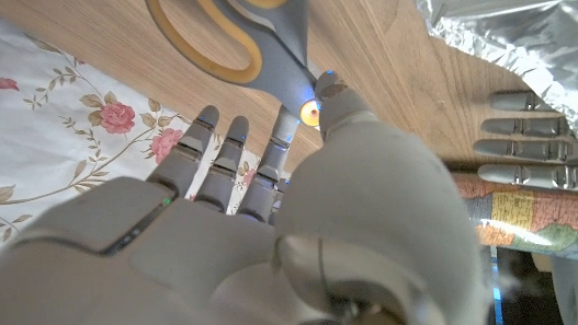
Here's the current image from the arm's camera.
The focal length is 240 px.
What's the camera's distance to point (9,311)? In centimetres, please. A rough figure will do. 4
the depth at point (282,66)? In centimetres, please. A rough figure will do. 13
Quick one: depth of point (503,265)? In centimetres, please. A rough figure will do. 151
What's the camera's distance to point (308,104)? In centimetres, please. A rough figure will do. 14
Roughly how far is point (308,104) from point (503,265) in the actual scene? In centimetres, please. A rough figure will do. 191
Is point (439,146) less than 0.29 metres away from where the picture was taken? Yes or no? no
